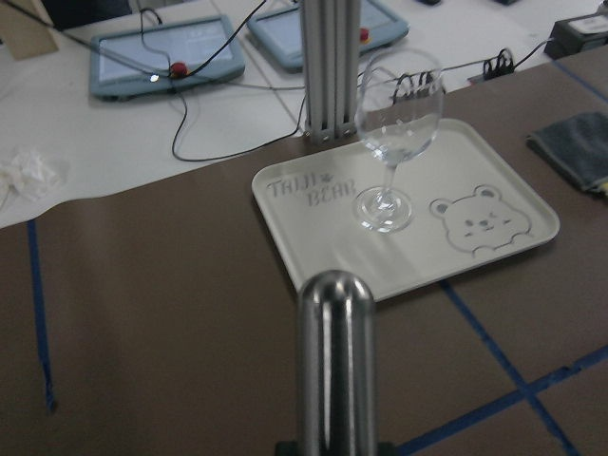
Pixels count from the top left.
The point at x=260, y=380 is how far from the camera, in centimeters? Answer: It's roughly 40.9 cm from the lens.
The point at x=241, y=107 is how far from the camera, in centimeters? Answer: It's roughly 81.2 cm from the lens.
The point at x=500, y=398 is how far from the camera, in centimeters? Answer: It's roughly 39.3 cm from the lens.
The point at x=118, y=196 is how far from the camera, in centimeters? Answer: It's roughly 55.5 cm from the lens.
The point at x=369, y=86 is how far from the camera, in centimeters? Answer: It's roughly 37.7 cm from the lens.
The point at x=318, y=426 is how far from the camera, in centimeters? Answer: It's roughly 10.8 cm from the lens.
